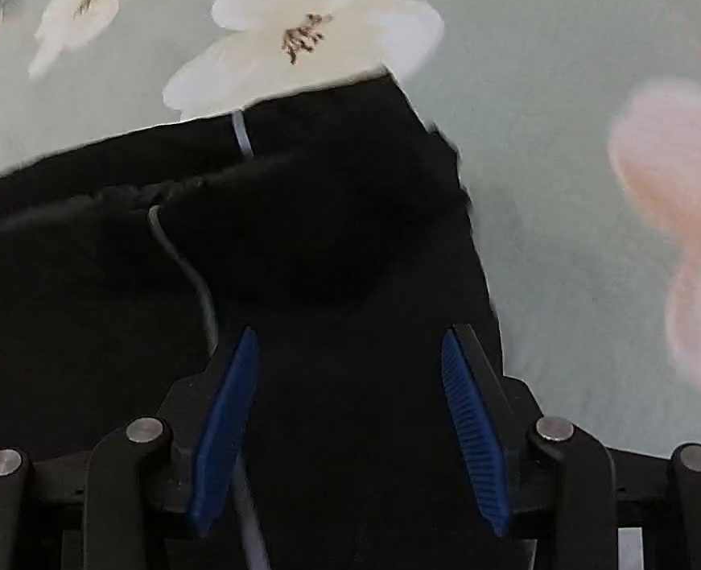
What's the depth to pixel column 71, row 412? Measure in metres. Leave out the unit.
0.232
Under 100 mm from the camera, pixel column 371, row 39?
no
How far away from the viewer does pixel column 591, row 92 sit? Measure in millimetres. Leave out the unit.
224
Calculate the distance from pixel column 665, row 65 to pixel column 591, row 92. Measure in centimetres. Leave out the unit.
5.0
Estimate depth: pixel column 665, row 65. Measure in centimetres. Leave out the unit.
21.0
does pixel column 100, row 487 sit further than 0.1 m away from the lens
no
